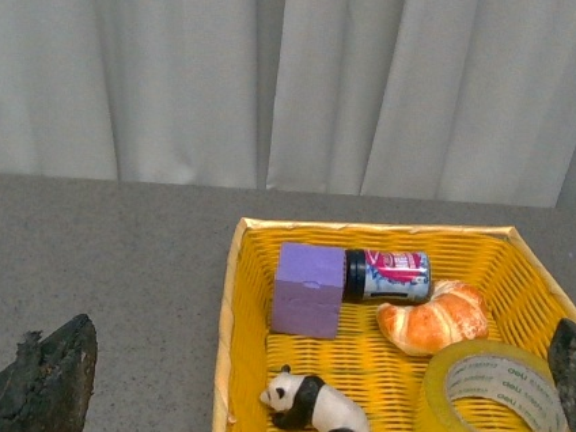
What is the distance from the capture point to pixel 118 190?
2.268 ft

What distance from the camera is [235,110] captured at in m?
0.664

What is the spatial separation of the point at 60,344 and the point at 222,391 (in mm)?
271

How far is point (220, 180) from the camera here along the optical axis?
71.7 cm

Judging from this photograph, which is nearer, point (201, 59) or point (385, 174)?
point (201, 59)

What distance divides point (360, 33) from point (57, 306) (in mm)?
439

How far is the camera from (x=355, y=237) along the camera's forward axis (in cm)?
54.1

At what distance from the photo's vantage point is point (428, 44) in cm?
61.5

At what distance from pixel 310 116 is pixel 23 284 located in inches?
14.64

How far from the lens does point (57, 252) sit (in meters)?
0.572

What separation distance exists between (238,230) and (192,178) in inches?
8.81

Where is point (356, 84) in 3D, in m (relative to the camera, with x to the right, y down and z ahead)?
(0.082, -0.157, 0.660)

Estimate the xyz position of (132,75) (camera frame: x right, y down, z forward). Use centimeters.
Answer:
(-19.0, -17.1, 66.1)

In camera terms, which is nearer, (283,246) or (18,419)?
(18,419)

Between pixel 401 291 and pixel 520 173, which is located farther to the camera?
pixel 520 173

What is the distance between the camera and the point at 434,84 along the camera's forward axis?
2.107 ft

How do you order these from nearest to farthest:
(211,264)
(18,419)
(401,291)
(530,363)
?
(18,419)
(530,363)
(401,291)
(211,264)

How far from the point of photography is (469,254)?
1.815 feet

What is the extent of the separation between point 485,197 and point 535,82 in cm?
16.0

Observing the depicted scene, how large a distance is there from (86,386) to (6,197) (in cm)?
65.1

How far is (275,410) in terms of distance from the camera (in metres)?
0.402

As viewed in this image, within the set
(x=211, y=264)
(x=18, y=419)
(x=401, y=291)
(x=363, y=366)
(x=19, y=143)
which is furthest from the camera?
(x=19, y=143)

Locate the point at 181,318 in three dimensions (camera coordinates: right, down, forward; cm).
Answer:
(-10.0, 9.6, 50.0)
